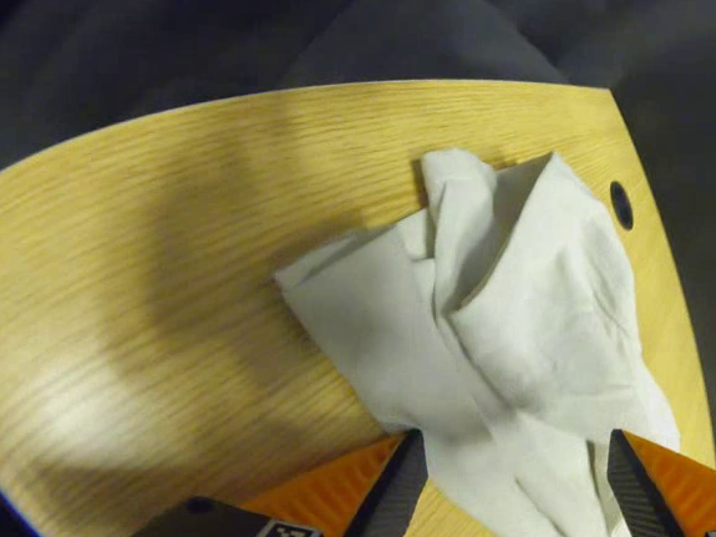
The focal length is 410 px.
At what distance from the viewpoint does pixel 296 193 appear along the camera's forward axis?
152 millimetres

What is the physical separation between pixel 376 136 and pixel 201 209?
0.297ft

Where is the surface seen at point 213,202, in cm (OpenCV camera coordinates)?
(-5.3, -2.5, 13.3)

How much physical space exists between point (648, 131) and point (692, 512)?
0.487 meters

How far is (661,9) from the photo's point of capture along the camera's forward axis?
24.8 cm

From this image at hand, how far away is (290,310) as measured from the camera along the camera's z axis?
141mm

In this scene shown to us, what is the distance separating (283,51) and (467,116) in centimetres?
39.3

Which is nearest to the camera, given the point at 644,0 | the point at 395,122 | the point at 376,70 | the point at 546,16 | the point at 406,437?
the point at 406,437

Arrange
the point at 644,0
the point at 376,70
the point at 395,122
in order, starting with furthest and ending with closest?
the point at 376,70
the point at 644,0
the point at 395,122

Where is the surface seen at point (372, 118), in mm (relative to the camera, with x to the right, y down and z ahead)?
(2, -79, 178)

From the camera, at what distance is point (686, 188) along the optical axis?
0.356 metres

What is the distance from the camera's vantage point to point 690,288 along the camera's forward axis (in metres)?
0.417

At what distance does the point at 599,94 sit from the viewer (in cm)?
36.6

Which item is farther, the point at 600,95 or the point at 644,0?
the point at 600,95

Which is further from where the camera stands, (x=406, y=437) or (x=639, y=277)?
(x=639, y=277)

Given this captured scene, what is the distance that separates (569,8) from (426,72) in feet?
0.630

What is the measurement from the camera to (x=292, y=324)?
140mm

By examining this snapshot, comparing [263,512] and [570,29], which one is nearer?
[263,512]

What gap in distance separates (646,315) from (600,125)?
0.801 feet

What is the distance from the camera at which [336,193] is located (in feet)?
0.528

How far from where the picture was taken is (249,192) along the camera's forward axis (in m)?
0.141

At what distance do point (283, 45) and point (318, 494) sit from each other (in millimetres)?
553

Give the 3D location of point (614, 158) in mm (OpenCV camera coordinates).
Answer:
(266, -141, 349)
